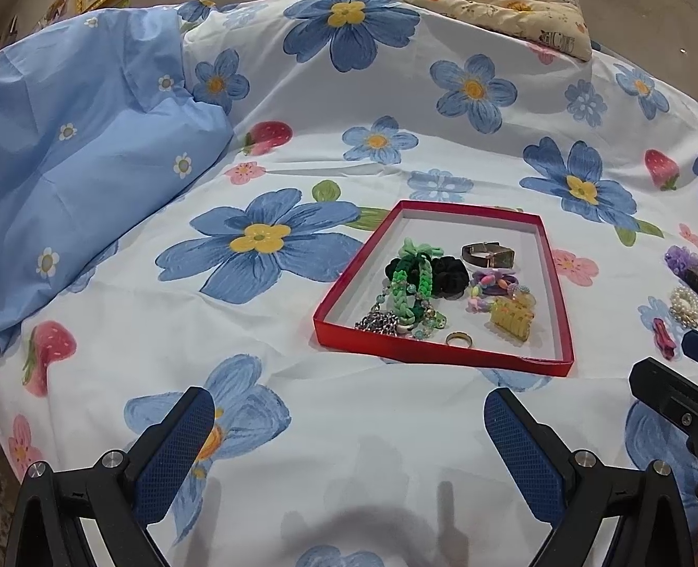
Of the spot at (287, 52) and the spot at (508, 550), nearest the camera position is the spot at (508, 550).
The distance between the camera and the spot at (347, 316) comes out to 29.4 cm.
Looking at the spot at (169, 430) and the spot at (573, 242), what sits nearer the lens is the spot at (169, 430).
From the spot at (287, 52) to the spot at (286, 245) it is 46.7 cm.
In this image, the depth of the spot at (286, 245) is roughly 40.4 cm.
